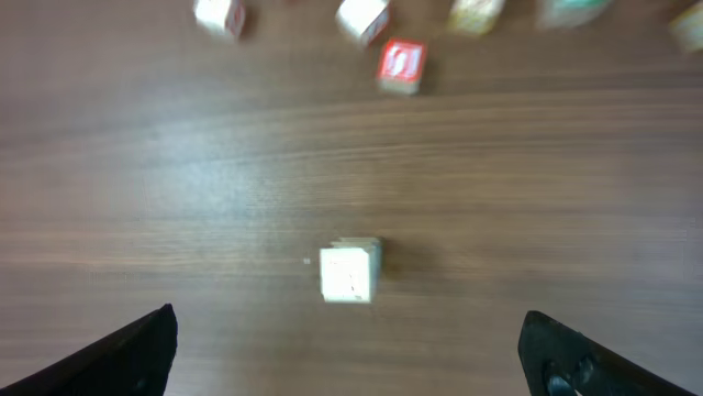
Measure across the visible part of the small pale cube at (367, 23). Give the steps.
Actual span ≈ 4.3 cm
Opposite edges: (338, 23), (387, 23)
Apparent span = 387 − 338 = 49 px
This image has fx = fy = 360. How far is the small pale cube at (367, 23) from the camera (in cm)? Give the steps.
Depth = focal length × actual span ÷ apparent span = 360 × 4.3 ÷ 49 = 31.6 cm
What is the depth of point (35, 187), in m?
0.376
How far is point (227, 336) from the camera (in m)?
0.334
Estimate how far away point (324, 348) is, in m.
0.318
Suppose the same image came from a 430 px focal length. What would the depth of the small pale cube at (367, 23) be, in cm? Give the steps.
Depth = focal length × actual span ÷ apparent span = 430 × 4.3 ÷ 49 = 37.7 cm
